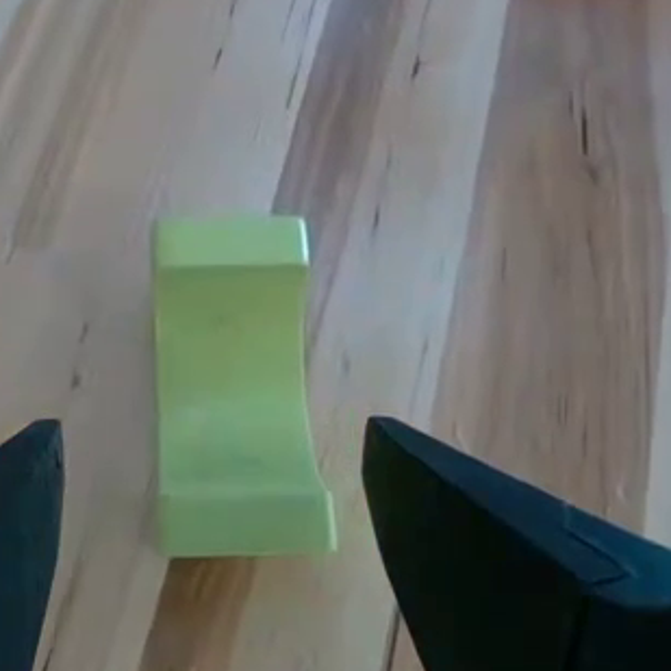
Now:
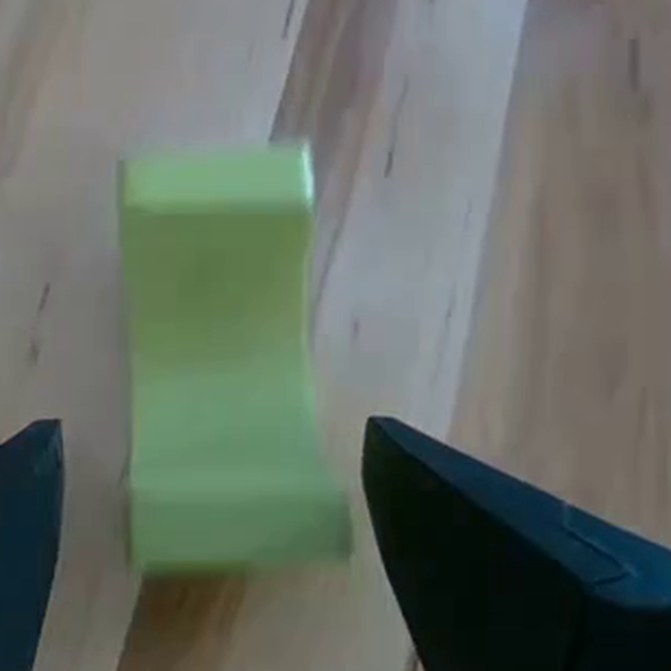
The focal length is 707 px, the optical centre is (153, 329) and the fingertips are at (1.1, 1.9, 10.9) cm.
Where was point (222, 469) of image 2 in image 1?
[233, 478]
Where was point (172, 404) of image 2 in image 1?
[191, 426]
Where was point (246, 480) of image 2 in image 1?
[253, 488]
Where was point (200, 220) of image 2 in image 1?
[218, 277]
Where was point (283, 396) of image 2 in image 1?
[281, 419]
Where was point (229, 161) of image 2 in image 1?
[240, 230]
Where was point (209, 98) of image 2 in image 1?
[223, 164]
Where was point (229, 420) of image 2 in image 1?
[239, 439]
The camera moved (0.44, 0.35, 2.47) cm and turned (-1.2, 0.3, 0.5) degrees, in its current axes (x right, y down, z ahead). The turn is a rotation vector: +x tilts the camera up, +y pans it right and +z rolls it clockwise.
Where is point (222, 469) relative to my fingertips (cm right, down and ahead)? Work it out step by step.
Match in image 1: (233, 478)
Lens distortion: small, but the point shifts too little to triangulate reliably
Estimated depth ≈ 10.0 cm
Right of the camera = (x - centre x) · depth / focal length = (222 - 153) · 10.0 / 707 = 1.0 cm
Down from the camera = (y - centre y) · depth / focal length = (469 - 329) · 10.0 / 707 = 2.0 cm
Offset = (right, down, depth) - fingertips = (1.0, 2.0, 10.0) - (1.1, 1.9, 10.9) = (-0.1, 0.1, -0.9) cm
Between the fingers? yes
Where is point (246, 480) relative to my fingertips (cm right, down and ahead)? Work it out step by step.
Match in image 1: (253, 488)
Lens distortion: small
Without the rotation = (253, 488) rotated by (1.2, -0.3, -0.5) degrees = (250, 472)
Parallax in y = 472 - 480 = -8 px, too small to triangulate
Estimated depth ≈ 9.7 cm
Right of the camera = (x - centre x) · depth / focal length = (246 - 153) · 9.7 / 707 = 1.3 cm
Down from the camera = (y - centre y) · depth / focal length = (480 - 329) · 9.7 / 707 = 2.1 cm
Offset = (right, down, depth) - fingertips = (1.3, 2.1, 9.7) - (1.1, 1.9, 10.9) = (0.2, 0.2, -1.2) cm
Between the fingers? yes
